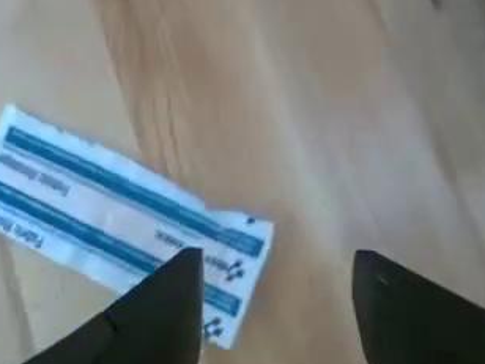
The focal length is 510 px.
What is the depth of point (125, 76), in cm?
14.8
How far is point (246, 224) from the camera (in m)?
0.138
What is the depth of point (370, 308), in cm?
9.4
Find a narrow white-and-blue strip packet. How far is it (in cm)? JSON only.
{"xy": [57, 189], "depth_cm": 14.4}
